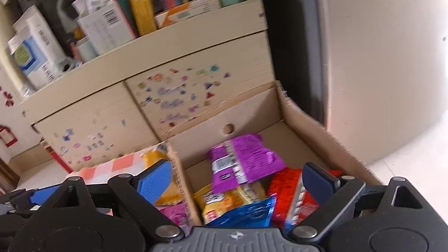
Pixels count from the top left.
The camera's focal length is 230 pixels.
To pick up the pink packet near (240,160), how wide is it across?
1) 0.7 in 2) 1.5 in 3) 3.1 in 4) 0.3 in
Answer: 3)
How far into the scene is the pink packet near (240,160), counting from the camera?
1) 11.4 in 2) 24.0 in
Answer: 1)
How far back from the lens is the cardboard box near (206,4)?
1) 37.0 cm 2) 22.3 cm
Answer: 1)
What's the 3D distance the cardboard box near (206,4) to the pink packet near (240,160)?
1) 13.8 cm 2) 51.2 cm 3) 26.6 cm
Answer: 3)
